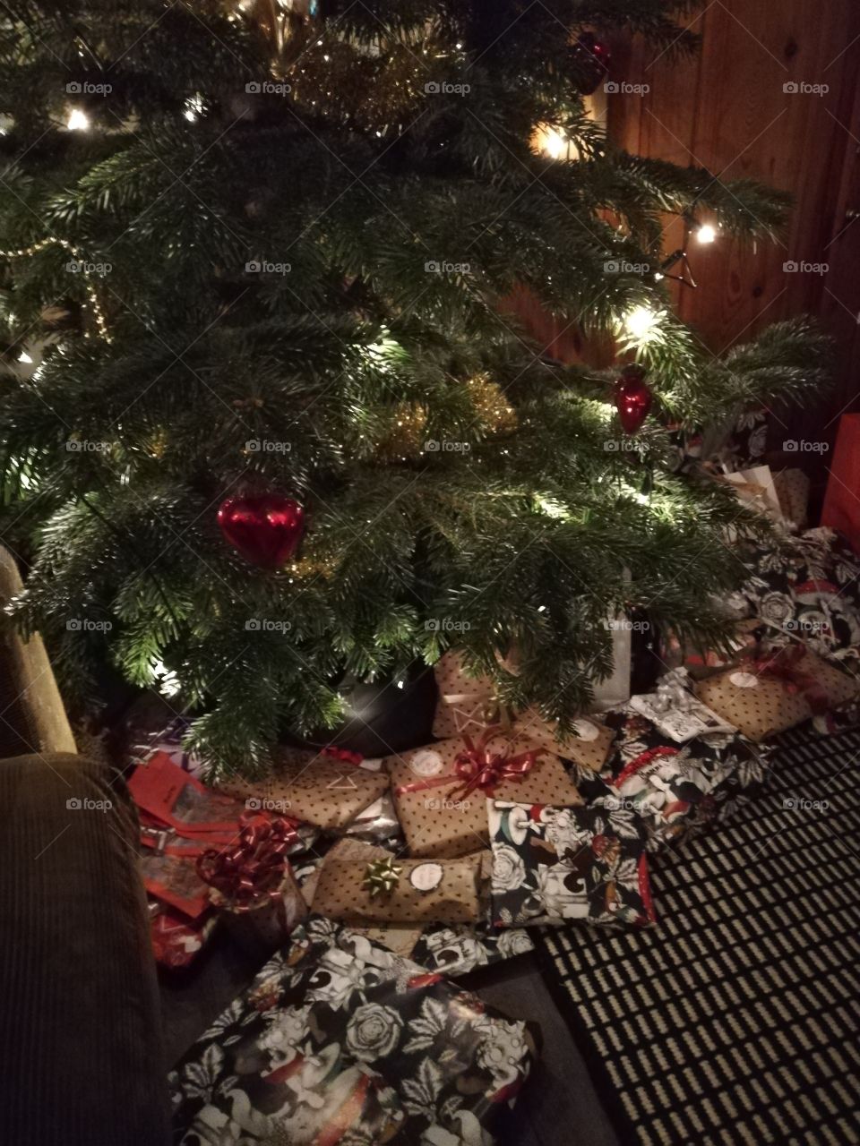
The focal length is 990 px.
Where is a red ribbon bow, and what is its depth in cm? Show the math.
Pixel: (250, 862)
Edge pixels: (221, 893), (290, 819)
Apparent span = √((290 - 221)² + (893 - 819)²) = 101 px
Physical span ≈ 11.9 cm
Depth = focal length · physical span / apparent span = 990 · 11.9 / 101 = 116.6 cm
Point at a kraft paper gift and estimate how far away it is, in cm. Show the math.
Pixel: (457, 807)
Edge pixels: (397, 809), (564, 770)
Apparent span = √((564 - 397)² + (809 - 770)²) = 171 px
Physical span ≈ 22.6 cm
Depth = focal length · physical span / apparent span = 990 · 22.6 / 171 = 130.8 cm
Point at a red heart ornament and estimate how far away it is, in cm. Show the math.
Pixel: (262, 527)
Edge pixels: (218, 514), (301, 539)
Apparent span = √((301 - 218)² + (539 - 514)²) = 87 px
Physical span ≈ 8.1 cm
Depth = focal length · physical span / apparent span = 990 · 8.1 / 87 = 92.2 cm
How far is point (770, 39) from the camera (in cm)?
147.2
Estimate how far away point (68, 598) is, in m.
1.039
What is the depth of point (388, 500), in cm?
111.4
